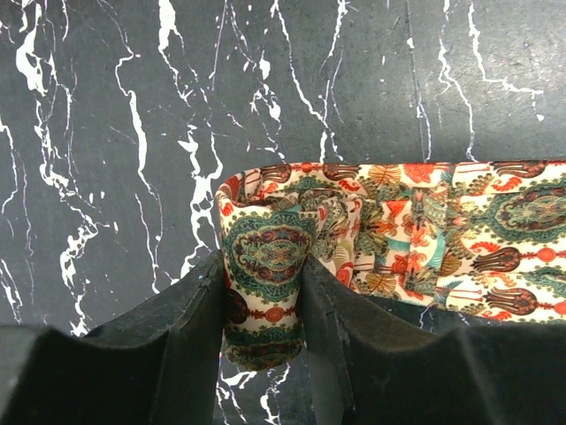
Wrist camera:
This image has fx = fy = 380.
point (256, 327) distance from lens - 0.13 m
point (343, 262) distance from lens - 0.16 m
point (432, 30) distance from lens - 0.16 m
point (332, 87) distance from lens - 0.18 m
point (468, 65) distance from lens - 0.16 m
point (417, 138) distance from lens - 0.17 m
